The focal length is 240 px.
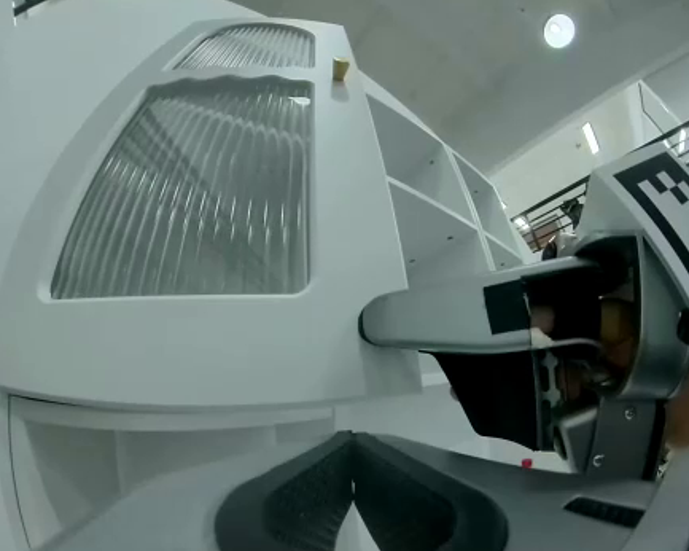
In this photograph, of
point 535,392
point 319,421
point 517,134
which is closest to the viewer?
point 535,392

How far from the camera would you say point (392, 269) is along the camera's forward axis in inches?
5.87

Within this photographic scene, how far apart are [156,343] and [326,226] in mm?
119

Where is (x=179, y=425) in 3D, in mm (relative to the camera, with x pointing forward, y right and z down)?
(133, -122, 104)

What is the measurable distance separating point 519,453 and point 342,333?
0.818 metres

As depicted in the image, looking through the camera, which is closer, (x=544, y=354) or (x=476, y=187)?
(x=544, y=354)

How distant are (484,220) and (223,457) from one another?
3.211ft

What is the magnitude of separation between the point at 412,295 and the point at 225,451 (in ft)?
1.279

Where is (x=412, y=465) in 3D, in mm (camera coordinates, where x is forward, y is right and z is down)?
(60, 22, 60)

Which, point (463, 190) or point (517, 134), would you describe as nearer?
point (463, 190)

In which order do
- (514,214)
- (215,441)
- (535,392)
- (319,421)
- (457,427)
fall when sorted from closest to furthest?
(535,392) → (319,421) → (215,441) → (457,427) → (514,214)

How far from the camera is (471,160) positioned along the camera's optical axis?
4171 mm

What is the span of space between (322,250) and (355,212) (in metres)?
0.038

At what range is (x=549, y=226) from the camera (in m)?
3.658

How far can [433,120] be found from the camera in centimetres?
404.0

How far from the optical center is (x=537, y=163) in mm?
3902

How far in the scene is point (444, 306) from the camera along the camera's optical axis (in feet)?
0.312

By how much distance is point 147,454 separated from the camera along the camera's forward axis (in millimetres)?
232

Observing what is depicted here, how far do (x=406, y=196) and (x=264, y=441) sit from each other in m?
0.492

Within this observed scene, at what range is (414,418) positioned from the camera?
50.1cm

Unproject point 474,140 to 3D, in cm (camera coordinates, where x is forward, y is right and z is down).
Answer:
(397.7, 237.9, -258.8)

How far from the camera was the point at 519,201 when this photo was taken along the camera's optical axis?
4205mm

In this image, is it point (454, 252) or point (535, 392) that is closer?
point (535, 392)
